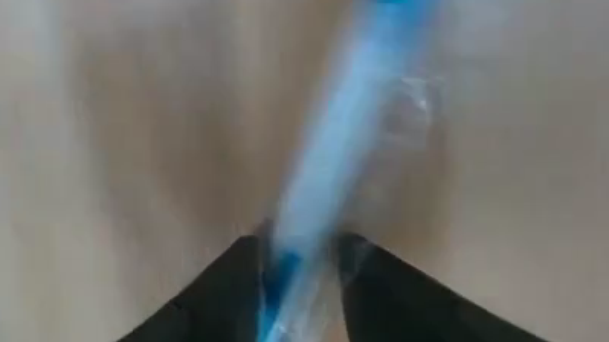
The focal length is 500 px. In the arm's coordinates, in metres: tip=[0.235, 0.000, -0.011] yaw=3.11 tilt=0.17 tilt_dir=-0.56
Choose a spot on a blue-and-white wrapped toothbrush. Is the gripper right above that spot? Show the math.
Blue-and-white wrapped toothbrush: pixel (354, 156)
Going straight down, the gripper lands at: (304, 246)
Gap right in the picture ≈ 0.010 m
Gap up in the picture ≈ 0.022 m
Picture right, in the arm's axes = (cos(yaw), sin(yaw)) = (cos(3.11), sin(3.11)) = (-1.000, 0.032)
Picture up, in the arm's axes = (-sin(yaw), cos(yaw)) = (-0.032, -1.000)
Move = gap right * picture right + gap up * picture up = 0.010 * (-1.000, 0.032) + 0.022 * (-0.032, -1.000) = (-0.011, -0.022) m
Target = tip + move = (0.235, 0.000) + (-0.011, -0.022) = (0.224, -0.022) m
Distance to move = sqrt((-0.011)^2 + (-0.022)^2) = 0.025 m
Lined up (within 0.02 m)? 0.025 >= 0.02, so no
